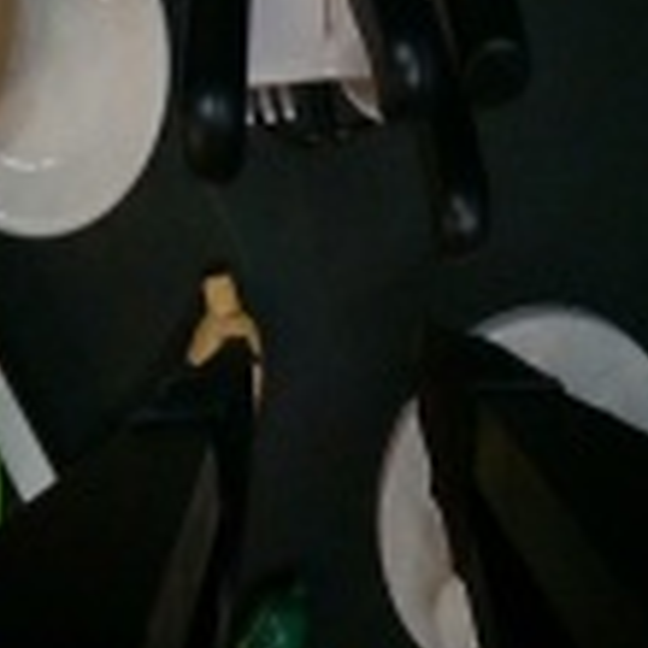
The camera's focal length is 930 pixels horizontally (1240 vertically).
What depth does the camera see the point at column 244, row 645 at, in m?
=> Relative to the camera, the point at column 244, row 645 sits at a depth of 0.398 m.
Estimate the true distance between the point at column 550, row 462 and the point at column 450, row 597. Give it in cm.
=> The direct distance between the point at column 550, row 462 and the point at column 450, row 597 works out to 29.8 cm.
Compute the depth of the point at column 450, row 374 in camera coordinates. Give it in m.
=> Seen from the camera, the point at column 450, row 374 lies at a depth of 0.130 m.
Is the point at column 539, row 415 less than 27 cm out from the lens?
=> Yes
